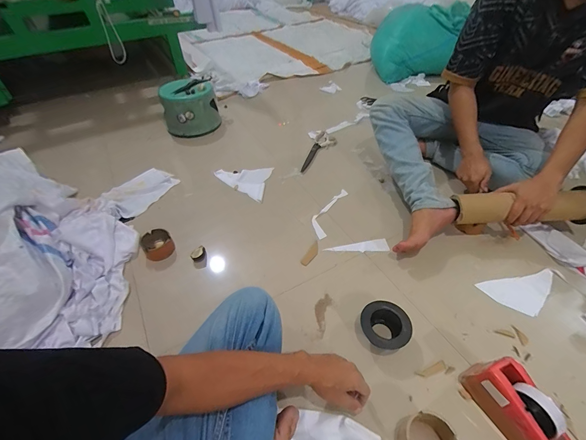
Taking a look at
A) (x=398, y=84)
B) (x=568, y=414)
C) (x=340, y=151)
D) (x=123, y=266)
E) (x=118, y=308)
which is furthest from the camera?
(x=398, y=84)

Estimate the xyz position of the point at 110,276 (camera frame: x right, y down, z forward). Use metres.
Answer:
(-0.500, 0.154, 0.798)

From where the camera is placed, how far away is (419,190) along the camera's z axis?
866mm

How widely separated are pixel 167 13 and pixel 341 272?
1738mm

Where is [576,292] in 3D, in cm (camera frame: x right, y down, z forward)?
(71.9, 18.5, 74.7)

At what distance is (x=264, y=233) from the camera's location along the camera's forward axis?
94.9 cm

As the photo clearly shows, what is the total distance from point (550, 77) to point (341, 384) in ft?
3.533

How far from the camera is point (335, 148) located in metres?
1.247

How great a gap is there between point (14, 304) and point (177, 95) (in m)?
0.982

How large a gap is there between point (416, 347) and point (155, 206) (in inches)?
36.55

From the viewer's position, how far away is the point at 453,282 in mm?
779

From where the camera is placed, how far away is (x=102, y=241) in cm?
84.3

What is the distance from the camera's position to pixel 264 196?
105.3 cm

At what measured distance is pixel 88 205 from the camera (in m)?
0.932

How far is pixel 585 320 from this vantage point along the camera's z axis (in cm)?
69.9

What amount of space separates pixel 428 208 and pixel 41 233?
1049 millimetres

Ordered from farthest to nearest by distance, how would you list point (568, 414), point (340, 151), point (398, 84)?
point (398, 84) > point (340, 151) > point (568, 414)

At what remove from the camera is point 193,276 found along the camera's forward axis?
0.829 metres

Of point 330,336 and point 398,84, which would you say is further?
point 398,84

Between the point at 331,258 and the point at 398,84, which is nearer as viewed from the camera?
the point at 331,258

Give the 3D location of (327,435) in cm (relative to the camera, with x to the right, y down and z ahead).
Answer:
(6.4, 39.6, 53.9)

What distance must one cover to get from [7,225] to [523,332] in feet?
4.291

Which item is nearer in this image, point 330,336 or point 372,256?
point 330,336
